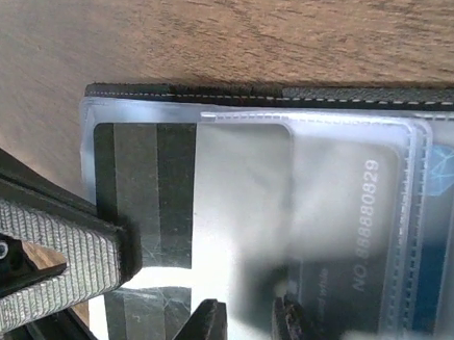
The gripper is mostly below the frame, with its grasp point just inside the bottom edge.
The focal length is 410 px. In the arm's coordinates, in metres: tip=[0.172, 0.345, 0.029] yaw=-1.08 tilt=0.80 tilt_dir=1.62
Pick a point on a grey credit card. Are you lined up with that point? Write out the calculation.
Grey credit card: pixel (346, 201)
Going straight down, the gripper lands at: (268, 315)
Error right in the image ≈ 0.021 m
Error up in the image ≈ 0.031 m
Image right, in the arm's axes = (cos(yaw), sin(yaw)) = (cos(-1.08), sin(-1.08)) = (0.471, -0.882)
Image up, in the arm's axes = (-sin(yaw), cos(yaw)) = (0.882, 0.471)
Move = error right · image right + error up · image up = 0.021 · (0.471, -0.882) + 0.031 · (0.882, 0.471) = (0.037, -0.004) m
Target = tip + move = (0.172, 0.345) + (0.037, -0.004) = (0.209, 0.341) m
Length of the move = √(0.037² + (-0.004)²) = 0.037 m
Lined up (within 0.02 m)? 0.037 ≥ 0.02, so no
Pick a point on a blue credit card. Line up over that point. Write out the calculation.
Blue credit card: pixel (444, 159)
Going straight down, the gripper lands at: (268, 315)
Error right in the image ≈ 0.039 m
Error up in the image ≈ 0.041 m
Image right, in the arm's axes = (cos(yaw), sin(yaw)) = (cos(-1.08), sin(-1.08)) = (0.471, -0.882)
Image up, in the arm's axes = (-sin(yaw), cos(yaw)) = (0.882, 0.471)
Move = error right · image right + error up · image up = 0.039 · (0.471, -0.882) + 0.041 · (0.882, 0.471) = (0.055, -0.015) m
Target = tip + move = (0.172, 0.345) + (0.055, -0.015) = (0.227, 0.330) m
Length of the move = √(0.055² + (-0.015)²) = 0.057 m
Lined up to begin with (within 0.02 m)? 0.057 ≥ 0.02, so no
